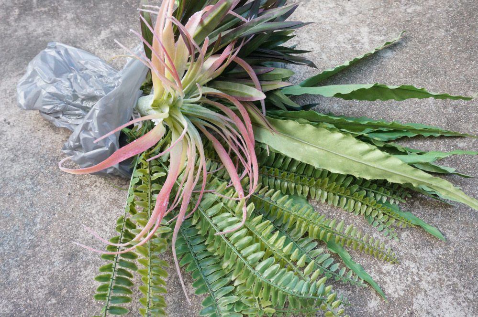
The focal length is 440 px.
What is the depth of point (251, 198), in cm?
54.5
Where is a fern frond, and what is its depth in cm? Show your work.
Position in the image: (325, 190)
Edges: (209, 151), (413, 224)
Apparent span = √((413 - 209)² + (224 - 151)²) = 217 px
Actual span ≈ 27.8 cm
Distance = focal length · actual span / apparent span = 440 · 27.8 / 217 = 56.4 cm
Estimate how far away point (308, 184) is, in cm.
56.2
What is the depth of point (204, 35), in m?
0.52
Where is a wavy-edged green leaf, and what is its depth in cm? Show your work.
Position in the image: (370, 91)
Edges: (282, 90), (473, 97)
Apparent span = √((473 - 282)² + (97 - 90)²) = 191 px
Actual span ≈ 25.0 cm
Distance = focal length · actual span / apparent span = 440 · 25.0 / 191 = 57.6 cm
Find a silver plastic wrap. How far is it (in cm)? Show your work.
Position in the image: (83, 100)
Edges: (38, 54), (128, 174)
Apparent span = √((128 - 38)² + (174 - 54)²) = 150 px
Actual span ≈ 20.2 cm
Distance = focal length · actual span / apparent span = 440 · 20.2 / 150 = 59.3 cm
